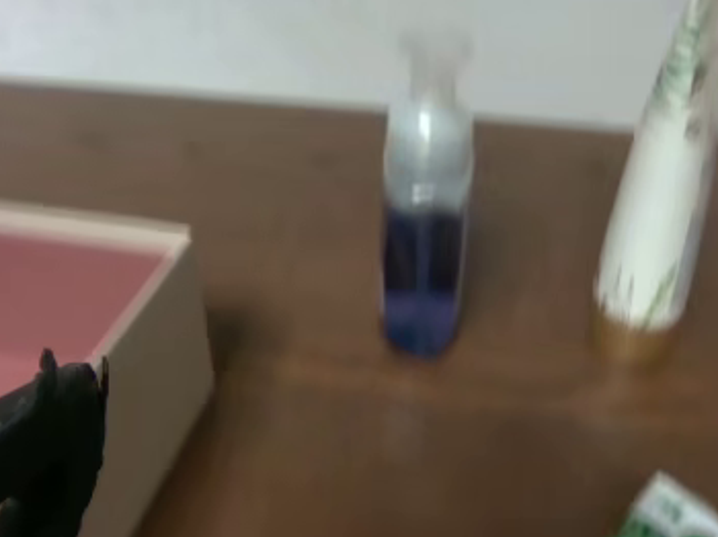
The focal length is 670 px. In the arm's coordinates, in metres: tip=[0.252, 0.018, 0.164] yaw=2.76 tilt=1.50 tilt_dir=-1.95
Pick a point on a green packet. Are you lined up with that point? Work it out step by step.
Green packet: pixel (671, 519)
Where the gripper would land if it went straight down: below the picture
Offset right in the picture ≈ 0.091 m
Offset up in the picture ≈ 0.092 m
Picture right, in the arm's axes = (cos(yaw), sin(yaw)) = (cos(2.76), sin(2.76)) = (-0.928, 0.372)
Picture up, in the arm's axes = (-sin(yaw), cos(yaw)) = (-0.372, -0.928)
Move = offset right × picture right + offset up × picture up = 0.091 × (-0.928, 0.372) + 0.092 × (-0.372, -0.928) = (-0.119, -0.052) m
New position = tip + move = (0.252, 0.018) + (-0.119, -0.052) = (0.133, -0.034) m
Length of the move = √((-0.119)² + (-0.052)²) = 0.130 m
Lined up (within 0.02 m)? 0.130 ≥ 0.02, so no
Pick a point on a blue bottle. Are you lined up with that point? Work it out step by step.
Blue bottle: pixel (427, 203)
Where the gripper would land if it went straight down: below the picture
Offset right in the picture ≈ -0.002 m
Offset up in the picture ≈ 0.202 m
Picture right, in the arm's axes = (cos(yaw), sin(yaw)) = (cos(2.76), sin(2.76)) = (-0.928, 0.372)
Picture up, in the arm's axes = (-sin(yaw), cos(yaw)) = (-0.372, -0.928)
Move = offset right × picture right + offset up × picture up = -0.002 × (-0.928, 0.372) + 0.202 × (-0.372, -0.928) = (-0.073, -0.188) m
New position = tip + move = (0.252, 0.018) + (-0.073, -0.188) = (0.179, -0.170) m
Length of the move = √((-0.073)² + (-0.188)²) = 0.202 m
Lined up (within 0.02 m)? 0.202 ≥ 0.02, so no
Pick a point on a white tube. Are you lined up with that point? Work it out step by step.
White tube: pixel (665, 164)
Where the gripper would land if it went straight down: below the picture
Offset right in the picture ≈ 0.106 m
Offset up in the picture ≈ 0.205 m
Picture right, in the arm's axes = (cos(yaw), sin(yaw)) = (cos(2.76), sin(2.76)) = (-0.928, 0.372)
Picture up, in the arm's axes = (-sin(yaw), cos(yaw)) = (-0.372, -0.928)
Move = offset right × picture right + offset up × picture up = 0.106 × (-0.928, 0.372) + 0.205 × (-0.372, -0.928) = (-0.175, -0.151) m
New position = tip + move = (0.252, 0.018) + (-0.175, -0.151) = (0.077, -0.133) m
Length of the move = √((-0.175)² + (-0.151)²) = 0.231 m
Lined up (within 0.02 m)? 0.231 ≥ 0.02, so no
